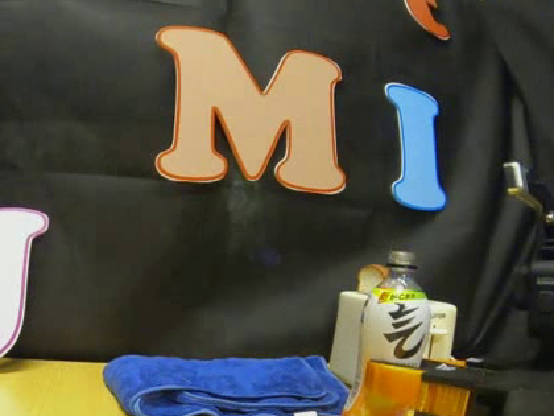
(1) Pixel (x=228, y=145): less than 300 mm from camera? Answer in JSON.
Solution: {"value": false}
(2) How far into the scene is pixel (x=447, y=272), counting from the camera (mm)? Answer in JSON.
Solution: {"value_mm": 881}
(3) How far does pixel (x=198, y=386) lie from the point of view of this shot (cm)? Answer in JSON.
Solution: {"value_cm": 46.0}
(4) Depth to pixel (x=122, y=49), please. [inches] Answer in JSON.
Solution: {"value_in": 26.1}
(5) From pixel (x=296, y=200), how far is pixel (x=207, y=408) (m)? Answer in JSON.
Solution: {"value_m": 0.439}
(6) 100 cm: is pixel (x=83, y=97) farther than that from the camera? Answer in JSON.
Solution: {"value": false}
